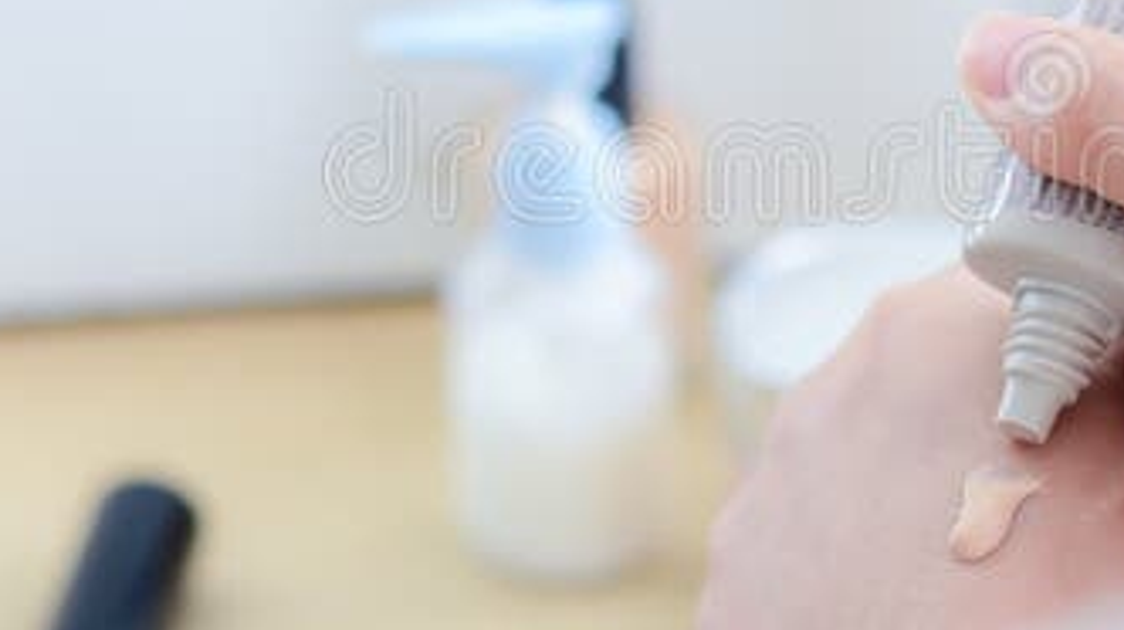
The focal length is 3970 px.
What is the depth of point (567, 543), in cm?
70.2
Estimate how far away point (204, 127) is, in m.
0.806
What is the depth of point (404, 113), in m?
0.808
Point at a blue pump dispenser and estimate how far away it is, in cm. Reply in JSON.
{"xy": [550, 116], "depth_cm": 69.9}
